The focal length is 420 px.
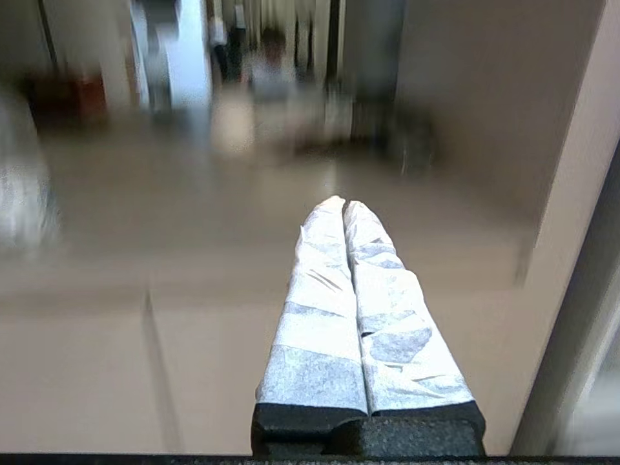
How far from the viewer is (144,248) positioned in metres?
0.48

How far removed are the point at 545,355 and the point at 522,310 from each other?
0.562ft

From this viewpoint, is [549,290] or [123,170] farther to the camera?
[123,170]

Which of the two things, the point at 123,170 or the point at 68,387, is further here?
the point at 123,170

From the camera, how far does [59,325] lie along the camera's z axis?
1.420 ft

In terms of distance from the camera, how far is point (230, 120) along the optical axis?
748 millimetres

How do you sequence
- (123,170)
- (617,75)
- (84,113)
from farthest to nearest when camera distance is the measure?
(84,113)
(123,170)
(617,75)

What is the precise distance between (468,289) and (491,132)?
0.731 ft

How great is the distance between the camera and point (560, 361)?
0.62 meters

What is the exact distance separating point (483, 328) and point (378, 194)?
0.22 m

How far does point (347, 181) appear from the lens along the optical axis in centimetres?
64.2

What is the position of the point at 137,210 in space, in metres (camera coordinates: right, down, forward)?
(-0.234, -0.031, 0.568)

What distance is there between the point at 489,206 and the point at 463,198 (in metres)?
0.04

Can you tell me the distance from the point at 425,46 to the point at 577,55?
358mm

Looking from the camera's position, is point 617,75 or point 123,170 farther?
point 123,170

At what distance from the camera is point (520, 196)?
524mm

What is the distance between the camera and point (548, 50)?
44.5 cm

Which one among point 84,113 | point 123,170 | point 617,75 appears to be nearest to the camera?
point 617,75

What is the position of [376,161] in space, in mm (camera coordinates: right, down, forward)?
(113, -120, 712)

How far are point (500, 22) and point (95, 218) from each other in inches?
22.59

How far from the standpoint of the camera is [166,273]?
0.43 metres

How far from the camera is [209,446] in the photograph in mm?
566

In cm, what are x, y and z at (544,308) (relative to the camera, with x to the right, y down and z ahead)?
(29.7, 9.6, 52.9)
